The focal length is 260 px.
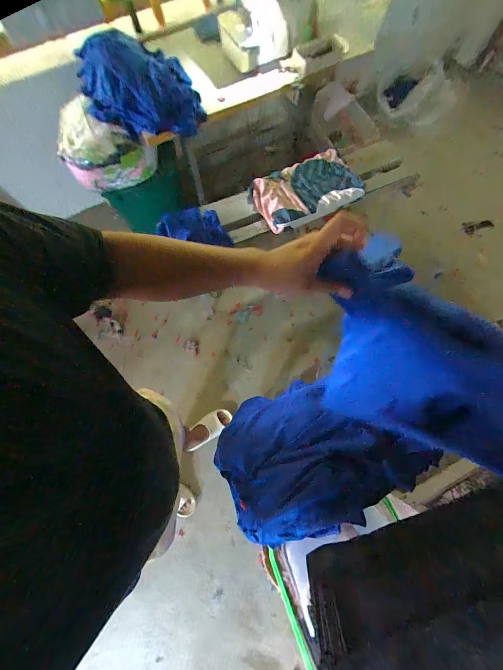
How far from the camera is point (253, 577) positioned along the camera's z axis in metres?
1.14

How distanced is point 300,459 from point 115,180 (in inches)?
48.53

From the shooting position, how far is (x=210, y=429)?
1264 mm

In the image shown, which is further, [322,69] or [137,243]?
[322,69]

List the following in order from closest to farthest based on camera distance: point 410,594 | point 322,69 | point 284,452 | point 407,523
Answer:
point 410,594 < point 407,523 < point 284,452 < point 322,69

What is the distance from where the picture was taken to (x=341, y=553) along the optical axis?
0.53 m

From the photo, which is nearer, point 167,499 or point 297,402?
point 167,499

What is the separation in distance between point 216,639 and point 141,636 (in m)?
0.33

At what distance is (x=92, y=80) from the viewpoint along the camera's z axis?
93.4 cm

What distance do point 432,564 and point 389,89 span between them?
2358 mm

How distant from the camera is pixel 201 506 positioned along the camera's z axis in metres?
1.25

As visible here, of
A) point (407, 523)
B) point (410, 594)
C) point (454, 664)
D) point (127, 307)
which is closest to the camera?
point (454, 664)

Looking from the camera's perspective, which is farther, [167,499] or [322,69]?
[322,69]

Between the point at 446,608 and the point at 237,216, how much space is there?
49.66 inches

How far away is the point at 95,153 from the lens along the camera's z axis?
971 millimetres

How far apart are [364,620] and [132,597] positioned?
1267 mm

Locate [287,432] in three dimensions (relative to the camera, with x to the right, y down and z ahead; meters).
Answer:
(0.114, 0.312, 0.826)

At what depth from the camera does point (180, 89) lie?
865 millimetres

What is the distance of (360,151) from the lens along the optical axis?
130.4cm

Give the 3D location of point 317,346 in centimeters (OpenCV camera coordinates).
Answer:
(36.1, 6.1, 142.5)

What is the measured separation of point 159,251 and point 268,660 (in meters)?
1.61

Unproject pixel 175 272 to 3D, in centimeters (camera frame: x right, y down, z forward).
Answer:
(-11.5, -9.5, 39.0)

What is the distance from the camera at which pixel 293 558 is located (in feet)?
2.51
